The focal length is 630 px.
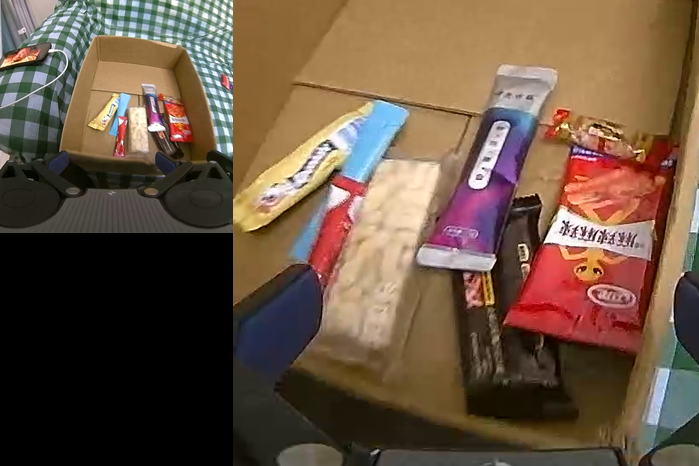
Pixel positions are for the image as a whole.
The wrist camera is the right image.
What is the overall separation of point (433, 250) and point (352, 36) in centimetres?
21.1

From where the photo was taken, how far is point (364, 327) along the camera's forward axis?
1.008ft

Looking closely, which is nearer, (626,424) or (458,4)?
(626,424)

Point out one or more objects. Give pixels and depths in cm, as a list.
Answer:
- small amber pack (601, 132): 35.2 cm
- purple sachet (487, 182): 33.7 cm
- dark bars (504, 322): 29.5 cm
- red bag (593, 241): 31.5 cm

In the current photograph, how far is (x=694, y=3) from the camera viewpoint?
404 millimetres

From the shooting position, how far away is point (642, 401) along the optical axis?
19.2 cm

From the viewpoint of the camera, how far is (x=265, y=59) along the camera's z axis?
39.8 centimetres

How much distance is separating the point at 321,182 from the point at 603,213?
0.17m

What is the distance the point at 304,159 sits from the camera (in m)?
0.37

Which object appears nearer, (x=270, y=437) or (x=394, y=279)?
(x=270, y=437)

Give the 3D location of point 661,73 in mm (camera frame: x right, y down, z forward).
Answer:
(124, -99, 382)

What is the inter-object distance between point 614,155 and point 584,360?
0.400 feet

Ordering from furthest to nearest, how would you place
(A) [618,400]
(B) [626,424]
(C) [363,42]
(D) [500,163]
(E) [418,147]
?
(C) [363,42] → (E) [418,147] → (D) [500,163] → (A) [618,400] → (B) [626,424]

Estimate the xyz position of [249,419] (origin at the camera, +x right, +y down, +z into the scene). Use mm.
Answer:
(-25, 22, 68)

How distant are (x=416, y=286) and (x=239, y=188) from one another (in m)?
0.15

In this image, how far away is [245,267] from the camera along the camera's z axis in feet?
1.20

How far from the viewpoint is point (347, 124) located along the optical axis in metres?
0.38

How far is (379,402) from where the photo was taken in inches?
8.55
